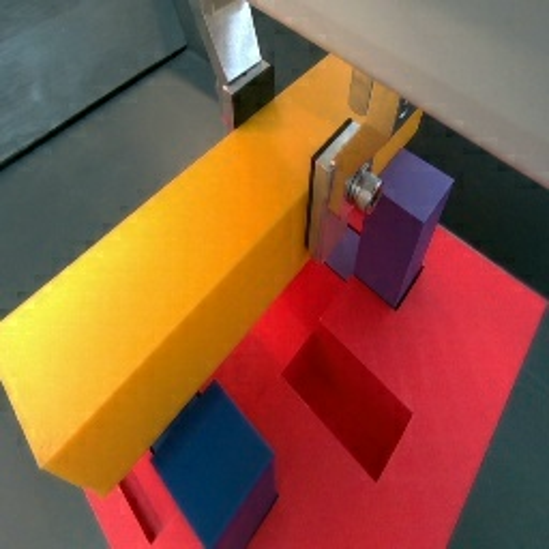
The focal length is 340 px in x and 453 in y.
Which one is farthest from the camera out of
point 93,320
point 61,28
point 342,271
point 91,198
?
point 61,28

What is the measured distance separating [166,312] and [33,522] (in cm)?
18.8

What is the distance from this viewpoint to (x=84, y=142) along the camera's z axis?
37.0 cm

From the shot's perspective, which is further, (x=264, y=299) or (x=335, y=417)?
(x=335, y=417)

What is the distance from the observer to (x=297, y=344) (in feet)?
0.660

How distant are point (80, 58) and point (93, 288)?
1.276 feet

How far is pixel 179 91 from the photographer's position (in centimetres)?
40.9

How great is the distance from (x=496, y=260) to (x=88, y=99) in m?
0.444

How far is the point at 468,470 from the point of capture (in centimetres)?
15.5

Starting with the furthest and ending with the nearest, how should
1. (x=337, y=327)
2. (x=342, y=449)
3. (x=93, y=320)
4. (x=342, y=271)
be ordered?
(x=342, y=271), (x=337, y=327), (x=342, y=449), (x=93, y=320)

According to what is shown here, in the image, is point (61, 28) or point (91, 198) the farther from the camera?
point (61, 28)

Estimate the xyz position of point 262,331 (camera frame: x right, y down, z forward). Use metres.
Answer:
(-0.003, 0.026, 0.206)

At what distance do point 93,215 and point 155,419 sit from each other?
10.29 inches

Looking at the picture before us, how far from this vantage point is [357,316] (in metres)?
0.196

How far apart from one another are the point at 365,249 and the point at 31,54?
1.319 feet

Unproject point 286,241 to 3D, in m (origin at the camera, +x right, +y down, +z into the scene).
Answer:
(0.006, -0.009, 0.120)

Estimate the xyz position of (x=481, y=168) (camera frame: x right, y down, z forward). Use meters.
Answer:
(0.164, -0.061, 0.255)

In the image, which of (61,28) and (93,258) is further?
(61,28)

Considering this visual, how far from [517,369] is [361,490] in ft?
0.328

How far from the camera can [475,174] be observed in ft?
0.854

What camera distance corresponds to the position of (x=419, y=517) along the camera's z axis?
14.7 cm

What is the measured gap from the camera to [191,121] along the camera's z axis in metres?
0.380

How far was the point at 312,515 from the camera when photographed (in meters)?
0.150
